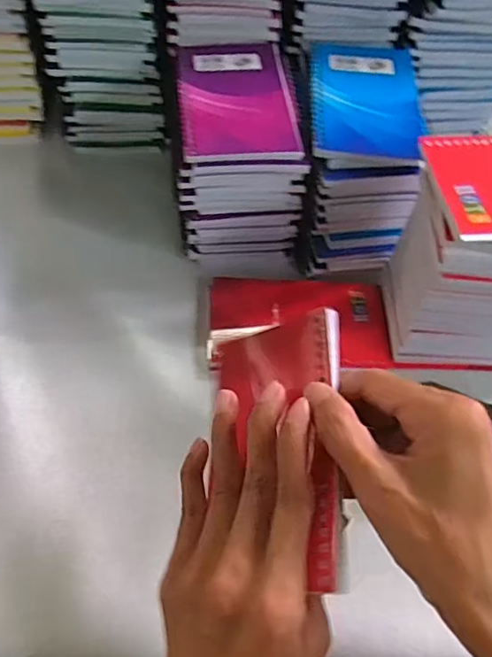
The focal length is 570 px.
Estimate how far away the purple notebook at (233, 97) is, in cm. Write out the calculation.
Endpoints: (178, 106), (296, 106)
True span ≈ 8.7 cm
Span in the image = 296 − 178 = 118 px
Depth = focal length × true span / span in the image = 570 × 8.7 / 118 = 42.0 cm
